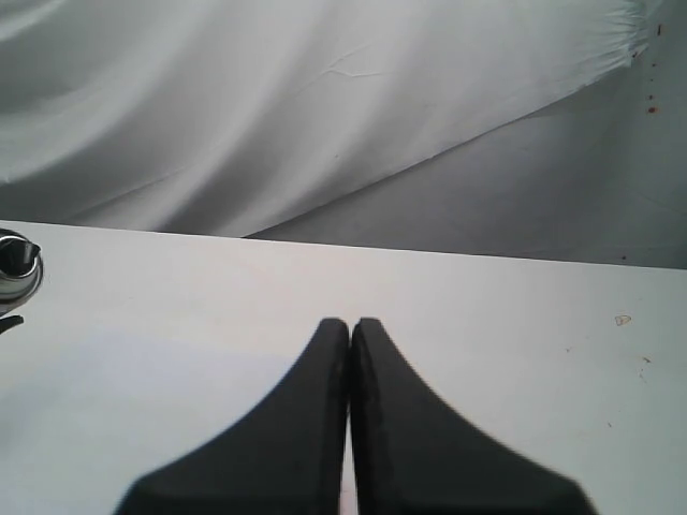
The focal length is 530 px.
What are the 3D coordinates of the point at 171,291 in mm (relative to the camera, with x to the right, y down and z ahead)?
(-214, 69, 664)

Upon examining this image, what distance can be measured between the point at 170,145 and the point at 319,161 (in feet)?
1.090

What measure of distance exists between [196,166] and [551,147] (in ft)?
2.248

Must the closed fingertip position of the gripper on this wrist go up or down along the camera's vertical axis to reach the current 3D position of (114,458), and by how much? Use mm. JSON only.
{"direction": "down", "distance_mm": 134}

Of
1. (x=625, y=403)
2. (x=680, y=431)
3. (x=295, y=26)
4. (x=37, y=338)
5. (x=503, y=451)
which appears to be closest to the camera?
(x=503, y=451)

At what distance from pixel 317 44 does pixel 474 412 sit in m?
0.703

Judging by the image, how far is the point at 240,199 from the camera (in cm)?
110.8

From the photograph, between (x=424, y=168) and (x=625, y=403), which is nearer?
(x=625, y=403)

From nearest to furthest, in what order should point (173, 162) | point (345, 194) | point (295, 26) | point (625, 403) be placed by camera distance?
point (625, 403)
point (295, 26)
point (345, 194)
point (173, 162)

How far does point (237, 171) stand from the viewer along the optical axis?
107.2 cm

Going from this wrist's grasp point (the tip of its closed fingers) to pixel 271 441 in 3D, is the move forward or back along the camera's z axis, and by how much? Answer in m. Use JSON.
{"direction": "back", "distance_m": 0.053}

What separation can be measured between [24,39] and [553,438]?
1.226m

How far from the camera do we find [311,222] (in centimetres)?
107.7

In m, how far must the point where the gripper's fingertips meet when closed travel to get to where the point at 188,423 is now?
0.356

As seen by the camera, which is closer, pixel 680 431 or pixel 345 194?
pixel 680 431

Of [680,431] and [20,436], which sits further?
[20,436]

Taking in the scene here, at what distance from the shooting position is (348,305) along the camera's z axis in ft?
1.949

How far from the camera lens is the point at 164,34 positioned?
1.003 meters

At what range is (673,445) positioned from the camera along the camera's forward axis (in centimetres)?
37.3

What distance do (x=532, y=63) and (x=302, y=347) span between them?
0.569 m

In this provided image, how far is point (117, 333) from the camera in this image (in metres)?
0.575

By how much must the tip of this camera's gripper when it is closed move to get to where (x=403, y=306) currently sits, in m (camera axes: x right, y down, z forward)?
(0.065, 0.044, 0.462)

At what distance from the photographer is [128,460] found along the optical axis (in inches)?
15.67

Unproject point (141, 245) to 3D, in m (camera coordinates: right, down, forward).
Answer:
(-0.313, 0.015, 0.826)

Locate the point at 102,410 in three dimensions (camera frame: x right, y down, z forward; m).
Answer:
(-0.204, 0.149, 0.454)

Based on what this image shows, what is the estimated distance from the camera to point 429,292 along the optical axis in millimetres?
607

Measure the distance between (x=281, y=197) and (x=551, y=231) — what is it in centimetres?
51.2
